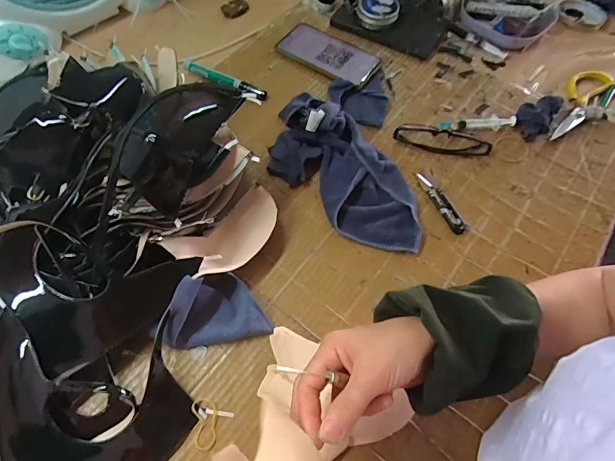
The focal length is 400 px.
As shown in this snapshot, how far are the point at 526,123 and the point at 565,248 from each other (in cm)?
18.8

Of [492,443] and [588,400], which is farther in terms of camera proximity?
[492,443]

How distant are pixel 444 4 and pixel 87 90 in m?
0.581

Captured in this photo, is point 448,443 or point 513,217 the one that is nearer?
point 448,443

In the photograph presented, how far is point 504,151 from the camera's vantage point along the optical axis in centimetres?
60.0

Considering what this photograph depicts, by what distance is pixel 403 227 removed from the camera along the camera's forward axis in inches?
20.28

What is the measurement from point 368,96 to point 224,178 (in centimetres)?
29.7

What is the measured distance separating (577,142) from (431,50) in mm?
261

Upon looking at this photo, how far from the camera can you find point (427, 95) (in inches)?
25.13

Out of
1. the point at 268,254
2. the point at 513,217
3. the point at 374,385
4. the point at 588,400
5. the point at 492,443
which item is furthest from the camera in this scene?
the point at 513,217

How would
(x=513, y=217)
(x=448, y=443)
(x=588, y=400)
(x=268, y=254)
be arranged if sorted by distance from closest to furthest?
(x=588, y=400)
(x=448, y=443)
(x=268, y=254)
(x=513, y=217)

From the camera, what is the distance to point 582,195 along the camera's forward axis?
57.1 centimetres

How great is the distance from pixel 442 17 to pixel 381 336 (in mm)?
612

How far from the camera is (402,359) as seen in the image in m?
0.303

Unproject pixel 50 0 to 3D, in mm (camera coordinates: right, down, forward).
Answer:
(-390, -349, 578)

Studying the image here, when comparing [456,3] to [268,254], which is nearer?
[268,254]

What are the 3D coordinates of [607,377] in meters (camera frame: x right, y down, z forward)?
(0.177, 0.087, 0.253)

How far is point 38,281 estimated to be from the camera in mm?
383

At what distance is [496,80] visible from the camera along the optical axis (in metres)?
0.667

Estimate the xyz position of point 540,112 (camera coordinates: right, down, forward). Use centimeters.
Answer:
(32.4, -16.5, 59.3)

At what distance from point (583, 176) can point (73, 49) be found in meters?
0.816

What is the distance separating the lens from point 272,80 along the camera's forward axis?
631mm

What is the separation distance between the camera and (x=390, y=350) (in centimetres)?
30.8
